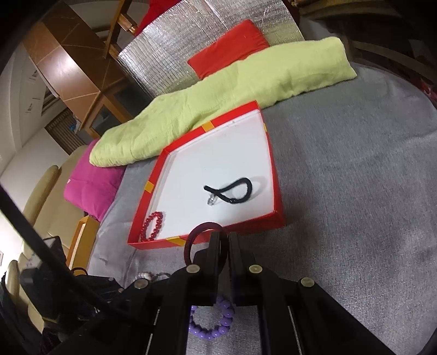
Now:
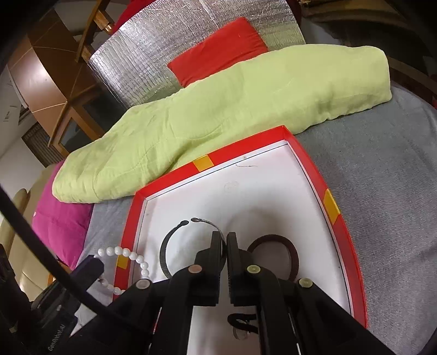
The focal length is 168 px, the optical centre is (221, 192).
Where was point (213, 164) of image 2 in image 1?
[214, 126]
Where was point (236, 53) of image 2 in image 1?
[243, 51]
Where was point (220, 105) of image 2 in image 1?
[220, 91]
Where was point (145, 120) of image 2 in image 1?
[170, 104]
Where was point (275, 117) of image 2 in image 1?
[251, 95]
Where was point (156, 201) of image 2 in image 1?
[176, 155]
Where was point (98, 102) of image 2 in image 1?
[127, 92]
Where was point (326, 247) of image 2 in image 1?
[265, 155]
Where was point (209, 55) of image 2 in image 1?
[221, 53]
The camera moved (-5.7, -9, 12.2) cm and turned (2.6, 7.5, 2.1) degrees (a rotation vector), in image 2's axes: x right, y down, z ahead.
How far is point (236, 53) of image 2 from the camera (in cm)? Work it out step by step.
In image 1: (243, 51)
Lens distortion: too large to triangulate
Depth by eye ≈ 48.3 cm
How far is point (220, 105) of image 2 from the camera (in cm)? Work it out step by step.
In image 1: (220, 91)
Lens distortion: too large to triangulate
Depth by eye ≈ 25.3 cm
